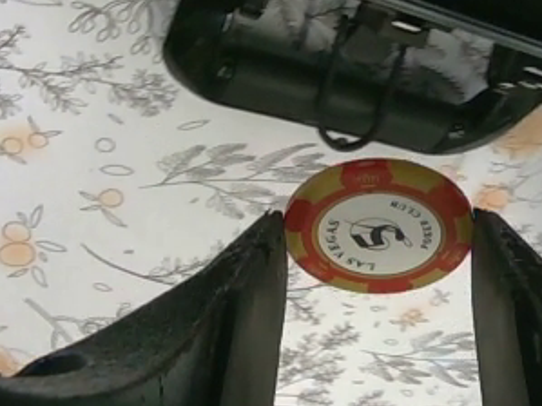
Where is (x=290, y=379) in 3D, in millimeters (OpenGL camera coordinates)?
(11, -84, -352)

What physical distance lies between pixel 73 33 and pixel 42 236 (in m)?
0.083

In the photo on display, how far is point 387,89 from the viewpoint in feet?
0.840

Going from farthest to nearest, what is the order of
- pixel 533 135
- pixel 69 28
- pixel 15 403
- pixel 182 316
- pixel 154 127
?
pixel 533 135 → pixel 154 127 → pixel 69 28 → pixel 182 316 → pixel 15 403

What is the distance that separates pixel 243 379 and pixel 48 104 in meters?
0.194

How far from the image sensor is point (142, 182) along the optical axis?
0.289 metres

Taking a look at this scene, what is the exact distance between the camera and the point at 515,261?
10.8cm

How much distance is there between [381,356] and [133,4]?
0.670 feet

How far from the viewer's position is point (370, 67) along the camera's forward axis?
0.868ft

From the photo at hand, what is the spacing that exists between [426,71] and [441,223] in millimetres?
152

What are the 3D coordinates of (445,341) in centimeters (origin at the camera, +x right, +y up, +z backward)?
(8.8, -7.0, -35.7)

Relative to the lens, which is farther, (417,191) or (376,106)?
(376,106)

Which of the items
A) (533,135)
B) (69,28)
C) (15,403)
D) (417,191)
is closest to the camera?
(15,403)

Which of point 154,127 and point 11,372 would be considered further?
point 11,372

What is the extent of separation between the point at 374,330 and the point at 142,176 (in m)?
0.136

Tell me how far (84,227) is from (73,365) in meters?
0.223

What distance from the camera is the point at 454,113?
0.886 feet

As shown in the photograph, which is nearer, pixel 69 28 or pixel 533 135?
pixel 69 28

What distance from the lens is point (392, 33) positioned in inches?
8.71

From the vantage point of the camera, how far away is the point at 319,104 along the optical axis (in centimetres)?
25.5

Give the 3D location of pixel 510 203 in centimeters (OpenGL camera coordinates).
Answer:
(11.2, -0.1, -32.2)

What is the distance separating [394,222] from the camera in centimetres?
14.4

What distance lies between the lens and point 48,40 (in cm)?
25.7
